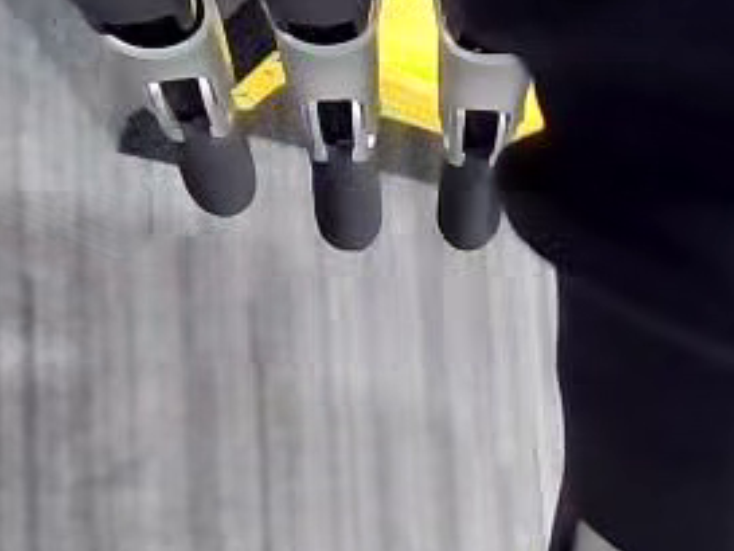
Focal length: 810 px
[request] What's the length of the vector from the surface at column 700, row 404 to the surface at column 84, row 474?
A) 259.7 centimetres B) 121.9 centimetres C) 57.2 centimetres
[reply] C)
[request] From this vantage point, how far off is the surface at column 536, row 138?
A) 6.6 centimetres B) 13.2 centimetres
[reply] A)
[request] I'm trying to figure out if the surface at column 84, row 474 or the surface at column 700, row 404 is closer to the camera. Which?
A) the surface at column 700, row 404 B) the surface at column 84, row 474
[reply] A)
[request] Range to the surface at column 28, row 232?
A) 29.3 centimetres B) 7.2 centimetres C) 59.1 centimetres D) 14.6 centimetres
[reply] C)
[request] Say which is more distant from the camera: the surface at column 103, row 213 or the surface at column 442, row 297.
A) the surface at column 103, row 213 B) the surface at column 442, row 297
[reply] B)
